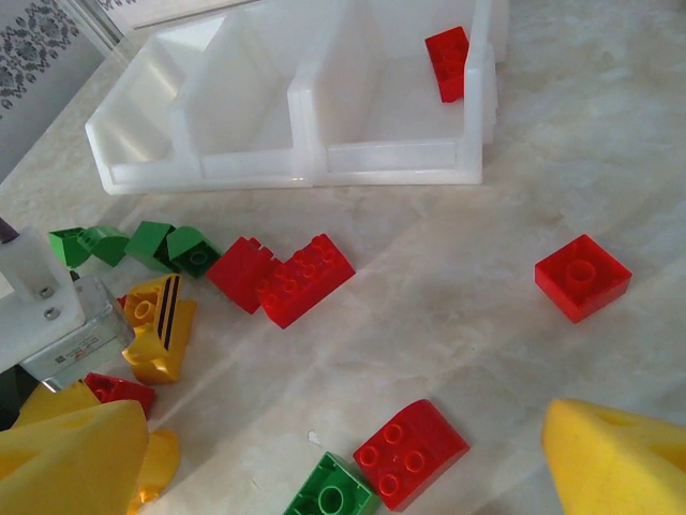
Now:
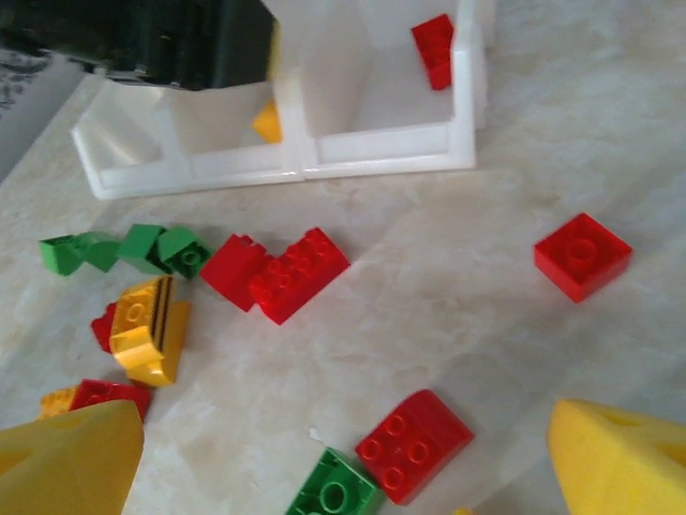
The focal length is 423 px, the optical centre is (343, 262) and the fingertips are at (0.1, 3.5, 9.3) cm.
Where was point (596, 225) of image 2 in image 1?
[597, 248]
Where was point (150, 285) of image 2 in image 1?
[158, 284]
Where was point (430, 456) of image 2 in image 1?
[425, 465]
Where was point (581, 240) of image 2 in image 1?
[581, 262]
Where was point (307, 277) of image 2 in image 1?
[312, 283]
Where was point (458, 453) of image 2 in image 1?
[453, 463]
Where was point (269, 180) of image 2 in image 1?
[278, 185]
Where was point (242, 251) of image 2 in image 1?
[250, 254]
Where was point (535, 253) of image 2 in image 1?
[536, 272]
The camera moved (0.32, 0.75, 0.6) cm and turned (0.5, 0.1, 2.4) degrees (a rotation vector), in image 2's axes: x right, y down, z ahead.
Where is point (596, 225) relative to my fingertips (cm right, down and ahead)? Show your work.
Same point in image 1: (597, 248)
Lens distortion: small
With the camera's turn undone = (597, 248) rotated by (-0.5, -0.1, -2.4) degrees = (595, 241)
Parallax in y = 241 − 225 = 16 px
Pixels from centre = 241 − 262 = -21 px
Depth = (focal length × move down − pixels from centre × move ahead) / parallax = (423 × 0.75 − (-21) × 0.6) / 16 = (317.25 − (-12.6)) / 16 = 329.85 / 16 = 20.6 cm
Right of the camera ≈ 12.5 cm
Down from the camera ≈ -1.8 cm
Offset = (right, down, depth) − fingertips = (12.5, -1.8, 20.6) − (0.1, 3.5, 9.3) = (12.4, -5.3, 11.3) cm
Between the fingers? no
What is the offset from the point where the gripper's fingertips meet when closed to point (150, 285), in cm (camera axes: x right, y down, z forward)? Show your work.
Same point in image 1: (158, 284)
Lens distortion: small
With the camera's turn undone = (158, 284) rotated by (-0.5, -0.1, -2.4) degrees = (158, 295)
Parallax in y = 295 − 285 = 10 px
Pixels from centre = 295 − 262 = 33 px
Depth = (focal length × move down − pixels from centre × move ahead) / parallax = (423 × 0.75 − 33 × 0.6) / 10 = (317.25 − 19.8) / 10 = 297.45 / 10 = 29.7 cm
Right of the camera = (x − centre x) × depth / focal length = (150 − 343) × 29.7 / 423 = -13.6 cm
Down from the camera = (y − centre y) × depth / focal length = (285 − 262) × 29.7 / 423 = 1.6 cm
Offset = (right, down, depth) − fingertips = (-13.6, 1.6, 29.7) − (0.1, 3.5, 9.3) = (-13.7, -1.9, 20.4) cm
Between the fingers? no
